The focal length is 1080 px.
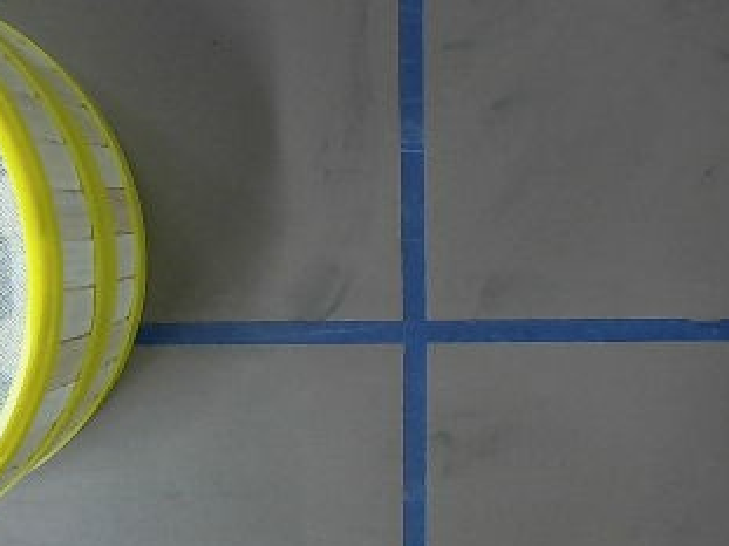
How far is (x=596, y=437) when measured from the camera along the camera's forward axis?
465mm

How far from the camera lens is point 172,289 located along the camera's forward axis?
469 mm

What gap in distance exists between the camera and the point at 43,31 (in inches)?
18.25

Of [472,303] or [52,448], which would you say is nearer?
[52,448]

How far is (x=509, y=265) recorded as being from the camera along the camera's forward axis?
461mm

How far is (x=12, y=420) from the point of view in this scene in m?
0.349

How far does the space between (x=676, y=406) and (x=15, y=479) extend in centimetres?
27.1

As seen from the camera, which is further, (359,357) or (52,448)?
(359,357)

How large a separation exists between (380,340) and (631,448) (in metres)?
0.119

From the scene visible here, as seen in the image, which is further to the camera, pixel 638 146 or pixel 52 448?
pixel 638 146

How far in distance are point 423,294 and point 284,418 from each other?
0.081m

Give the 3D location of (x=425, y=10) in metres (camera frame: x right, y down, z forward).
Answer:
(0.025, -0.108, 0.455)

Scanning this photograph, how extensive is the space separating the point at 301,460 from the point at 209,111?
0.155m

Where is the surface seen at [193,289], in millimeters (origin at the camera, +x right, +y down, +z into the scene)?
(-73, 7, 468)

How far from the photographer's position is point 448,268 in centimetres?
46.2

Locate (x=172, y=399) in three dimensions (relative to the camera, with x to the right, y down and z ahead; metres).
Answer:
(-0.084, 0.055, 0.473)

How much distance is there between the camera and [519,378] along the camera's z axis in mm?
464

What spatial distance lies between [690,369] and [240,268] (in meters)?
0.198

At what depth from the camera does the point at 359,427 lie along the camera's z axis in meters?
0.470

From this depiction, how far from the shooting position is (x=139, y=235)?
1.499 feet

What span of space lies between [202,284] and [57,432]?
9.3 centimetres
